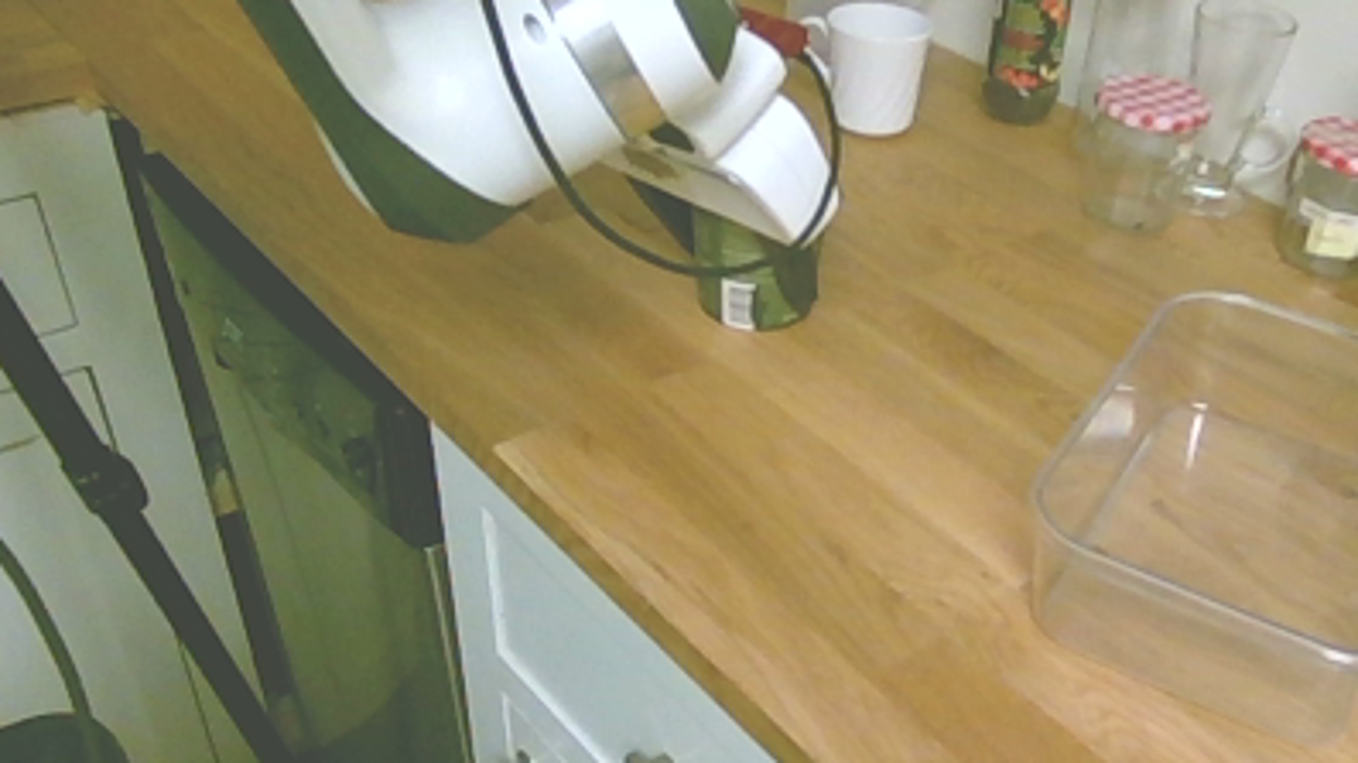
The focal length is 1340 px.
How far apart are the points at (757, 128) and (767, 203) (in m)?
0.037
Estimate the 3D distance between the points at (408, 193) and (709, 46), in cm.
13.6
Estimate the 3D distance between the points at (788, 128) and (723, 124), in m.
0.040
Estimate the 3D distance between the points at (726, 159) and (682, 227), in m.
0.178
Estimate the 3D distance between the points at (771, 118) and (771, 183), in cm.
3.2
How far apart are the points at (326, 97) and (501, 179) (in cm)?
7.5
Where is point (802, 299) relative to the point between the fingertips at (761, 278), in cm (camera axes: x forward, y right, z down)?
-4.0, 2.8, 1.7
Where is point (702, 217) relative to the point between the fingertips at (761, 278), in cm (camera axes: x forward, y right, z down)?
-0.4, -3.6, -3.8
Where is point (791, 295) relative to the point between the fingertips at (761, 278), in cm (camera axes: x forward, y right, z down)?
-4.6, 2.2, 1.6
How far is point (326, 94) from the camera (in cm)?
50.3
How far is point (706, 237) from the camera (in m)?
0.856
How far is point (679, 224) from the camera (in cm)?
83.2
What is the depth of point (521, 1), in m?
0.533
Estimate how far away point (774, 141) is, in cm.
67.1
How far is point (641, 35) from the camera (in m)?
0.538
